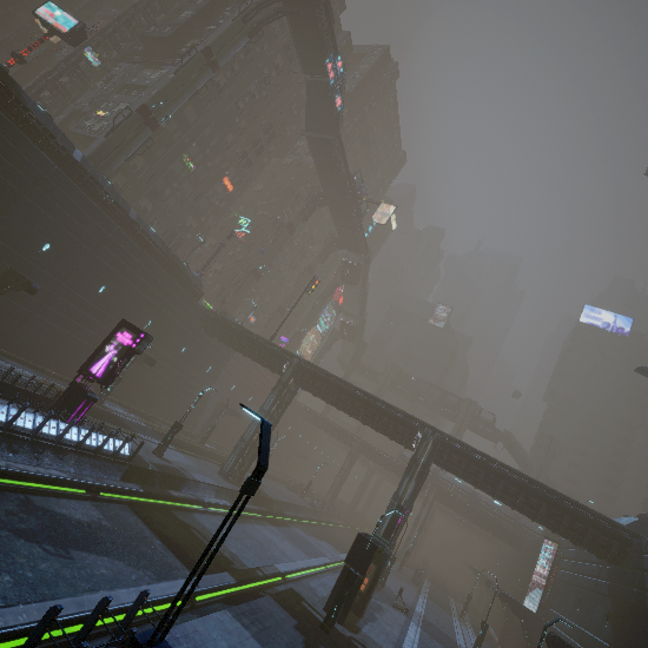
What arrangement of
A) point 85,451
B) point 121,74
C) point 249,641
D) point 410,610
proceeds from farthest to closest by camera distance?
point 121,74
point 410,610
point 85,451
point 249,641

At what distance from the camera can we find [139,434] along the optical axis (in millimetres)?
28670

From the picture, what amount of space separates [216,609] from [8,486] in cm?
881

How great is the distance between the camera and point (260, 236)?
193 feet

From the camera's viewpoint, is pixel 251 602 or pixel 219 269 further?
pixel 219 269

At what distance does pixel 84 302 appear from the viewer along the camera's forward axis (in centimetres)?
2981

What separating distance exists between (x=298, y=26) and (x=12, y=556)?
48.1 m

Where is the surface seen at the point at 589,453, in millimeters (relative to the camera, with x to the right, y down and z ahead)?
(53335, 25647, 78532)

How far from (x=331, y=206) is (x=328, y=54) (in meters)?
21.9

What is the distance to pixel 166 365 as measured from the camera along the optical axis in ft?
131

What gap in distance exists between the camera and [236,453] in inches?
1321

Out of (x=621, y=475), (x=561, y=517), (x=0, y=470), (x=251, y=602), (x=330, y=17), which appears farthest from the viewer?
(x=621, y=475)

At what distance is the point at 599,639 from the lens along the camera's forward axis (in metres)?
23.7

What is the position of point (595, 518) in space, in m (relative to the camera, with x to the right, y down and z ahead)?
(17.19, 12.27, 25.00)

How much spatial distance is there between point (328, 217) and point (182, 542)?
217 feet

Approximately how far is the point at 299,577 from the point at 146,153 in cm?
4202

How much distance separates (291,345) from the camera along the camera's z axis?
69.0m

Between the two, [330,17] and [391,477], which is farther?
[391,477]

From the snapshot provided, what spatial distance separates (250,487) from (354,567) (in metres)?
16.1

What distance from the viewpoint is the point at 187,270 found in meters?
38.3

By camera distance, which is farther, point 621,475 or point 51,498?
point 621,475

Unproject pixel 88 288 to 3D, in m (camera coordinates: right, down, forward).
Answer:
(-18.98, -2.98, 29.89)

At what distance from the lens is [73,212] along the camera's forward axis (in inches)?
1045
